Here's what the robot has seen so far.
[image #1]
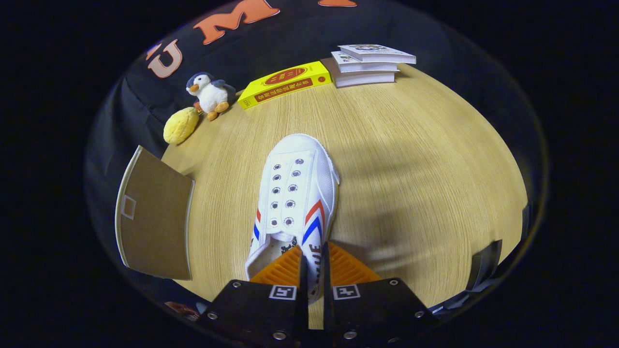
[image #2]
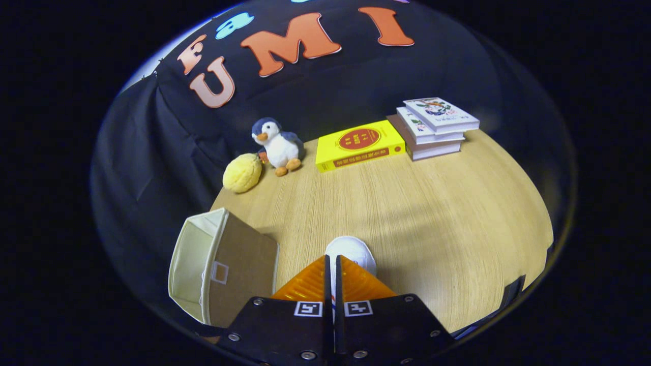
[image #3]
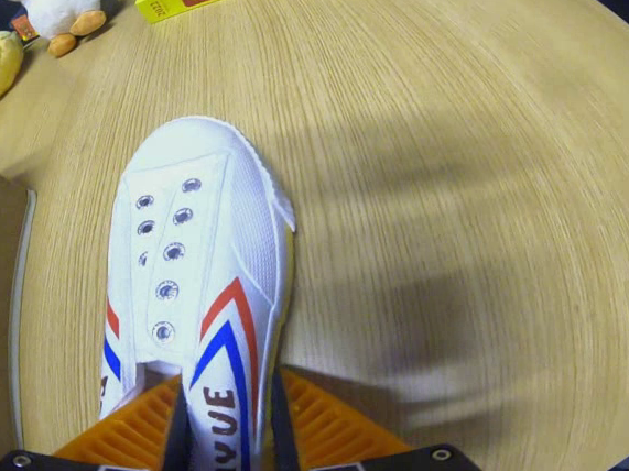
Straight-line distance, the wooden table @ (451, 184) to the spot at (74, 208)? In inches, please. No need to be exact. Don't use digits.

ten inches

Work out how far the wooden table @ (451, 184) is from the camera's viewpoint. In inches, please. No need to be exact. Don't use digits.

seven inches

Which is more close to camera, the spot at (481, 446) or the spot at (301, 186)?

the spot at (481, 446)

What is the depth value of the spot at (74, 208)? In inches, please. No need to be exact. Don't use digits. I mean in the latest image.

nine inches

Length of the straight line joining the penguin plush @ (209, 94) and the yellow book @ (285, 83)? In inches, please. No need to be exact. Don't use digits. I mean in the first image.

eleven inches

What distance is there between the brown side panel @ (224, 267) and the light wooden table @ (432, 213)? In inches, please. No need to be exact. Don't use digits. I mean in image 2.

fifteen inches

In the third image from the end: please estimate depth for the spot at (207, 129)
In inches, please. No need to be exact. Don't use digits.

sixteen inches

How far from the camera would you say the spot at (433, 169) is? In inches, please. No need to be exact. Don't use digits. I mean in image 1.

seven inches

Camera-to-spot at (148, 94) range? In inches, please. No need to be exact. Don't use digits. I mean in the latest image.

ten inches

